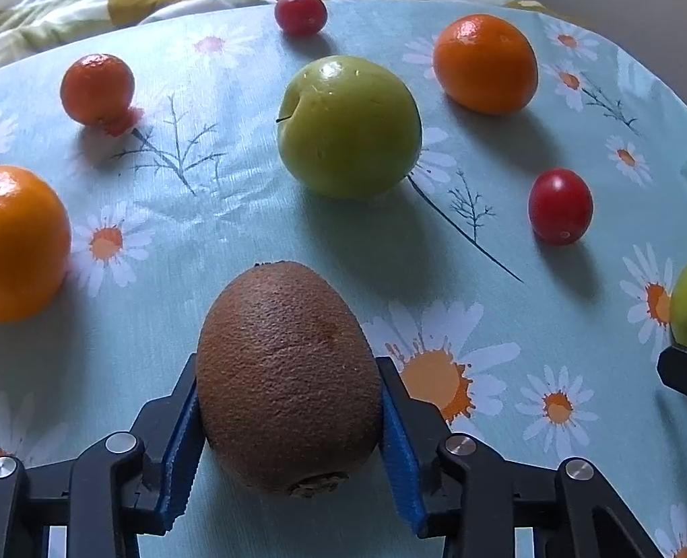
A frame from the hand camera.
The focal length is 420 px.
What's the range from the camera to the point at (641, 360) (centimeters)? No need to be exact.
15 centimeters
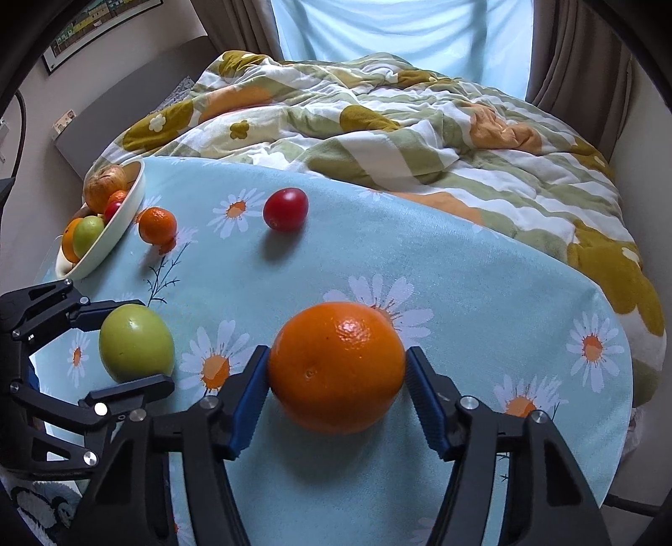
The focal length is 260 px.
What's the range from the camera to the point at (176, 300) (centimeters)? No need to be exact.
17 centimeters
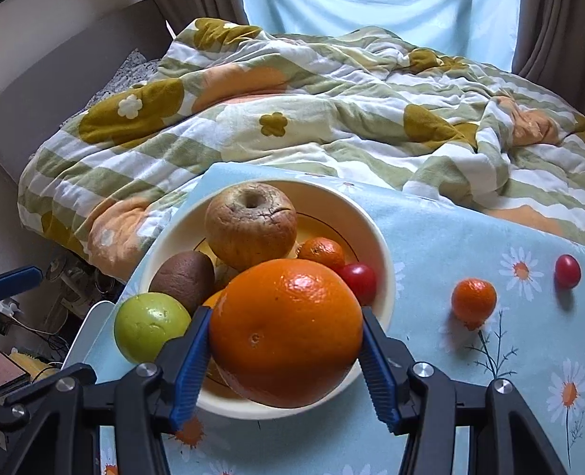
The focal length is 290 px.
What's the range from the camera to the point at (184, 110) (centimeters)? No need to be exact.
71 centimeters
